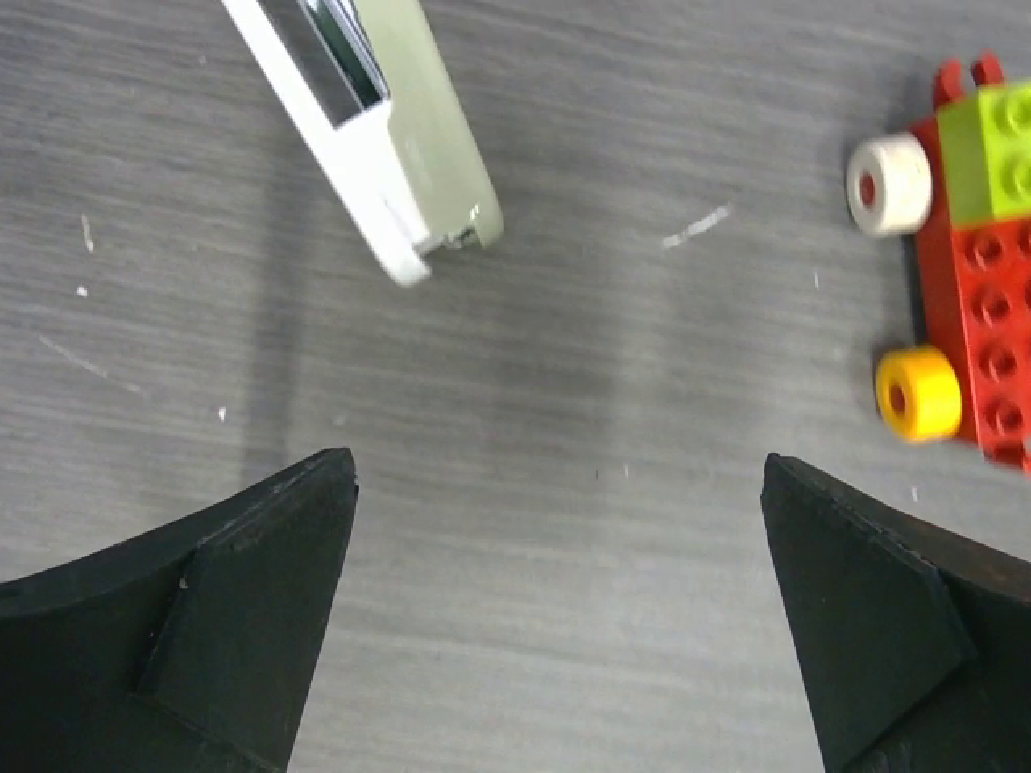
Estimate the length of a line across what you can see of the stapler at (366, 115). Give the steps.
Physical size: about 4.2 cm
Endpoints: (310, 149), (445, 68)
Apparent size = sqrt((445 - 310)^2 + (149 - 68)^2) = 157 px
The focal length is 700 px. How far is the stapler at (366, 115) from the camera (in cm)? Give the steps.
Distance from the camera = focal length * physical size / apparent size = 700 * 4.2 / 157 = 18.7 cm
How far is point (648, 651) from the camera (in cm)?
23.1
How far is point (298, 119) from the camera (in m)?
0.18
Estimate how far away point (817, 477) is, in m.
0.13
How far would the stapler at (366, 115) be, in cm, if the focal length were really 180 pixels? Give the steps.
Distance from the camera = focal length * physical size / apparent size = 180 * 4.2 / 157 = 4.8 cm
